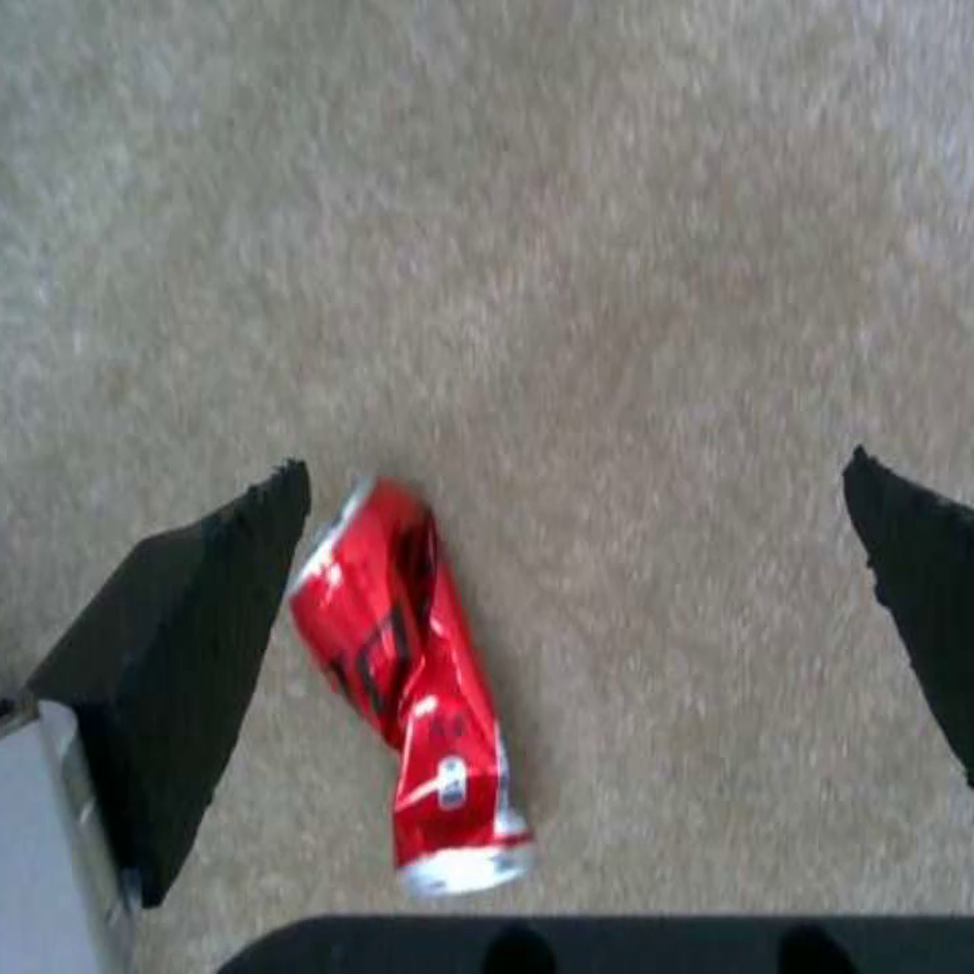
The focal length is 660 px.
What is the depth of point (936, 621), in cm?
9.8
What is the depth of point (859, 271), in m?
0.26
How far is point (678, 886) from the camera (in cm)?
26.8
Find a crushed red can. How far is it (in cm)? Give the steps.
Location: (375, 599)
Edge pixels: (353, 708), (479, 668)
Apparent size = sqrt((479 - 353)^2 + (708 - 668)^2) = 132 px
Real size ≈ 4.8 cm
Distance from the camera = focal length * real size / apparent size = 660 * 4.8 / 132 = 24.0 cm
